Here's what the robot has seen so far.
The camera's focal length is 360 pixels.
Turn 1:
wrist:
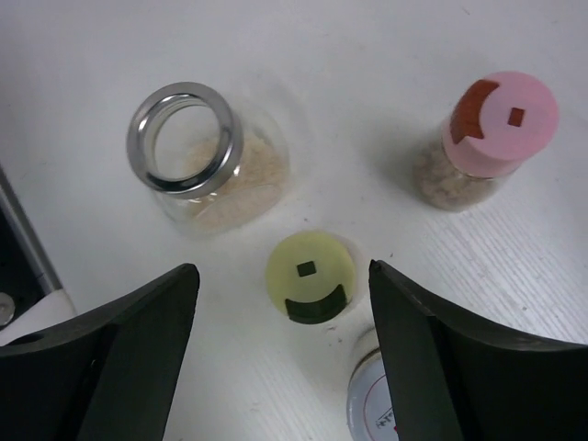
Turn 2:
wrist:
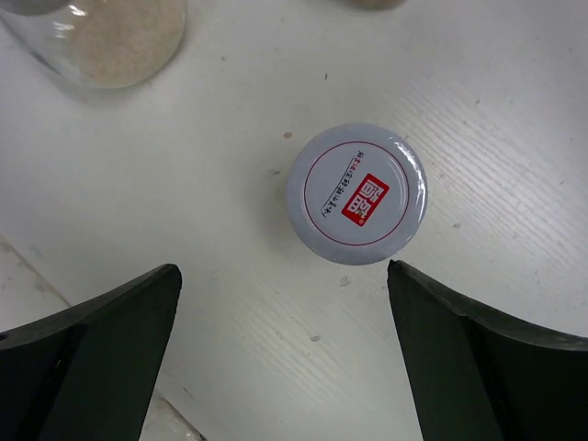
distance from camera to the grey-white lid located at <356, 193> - 6 inches
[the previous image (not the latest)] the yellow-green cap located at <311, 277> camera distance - 7 inches
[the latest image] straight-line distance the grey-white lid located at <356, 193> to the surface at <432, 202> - 4 inches
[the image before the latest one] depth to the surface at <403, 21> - 12 inches
